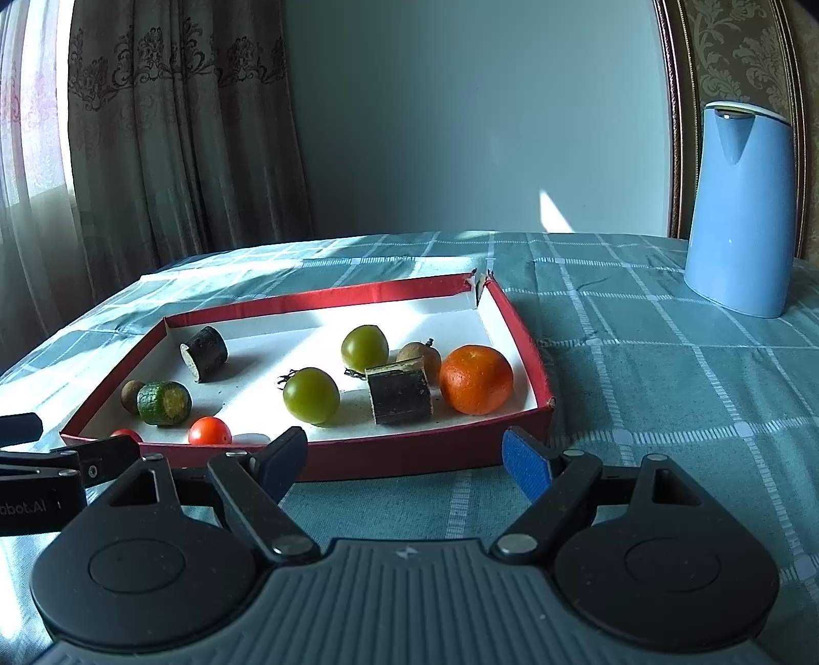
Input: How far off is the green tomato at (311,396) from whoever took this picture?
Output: Its depth is about 21.9 centimeters.
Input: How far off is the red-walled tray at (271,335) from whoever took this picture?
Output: Its depth is about 34.3 centimeters.
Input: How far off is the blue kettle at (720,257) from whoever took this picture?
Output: Its depth is about 30.8 centimeters.
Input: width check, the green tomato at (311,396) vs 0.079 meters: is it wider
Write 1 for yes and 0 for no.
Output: 0
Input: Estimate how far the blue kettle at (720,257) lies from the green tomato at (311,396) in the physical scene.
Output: Somewhere around 43.0 centimeters.
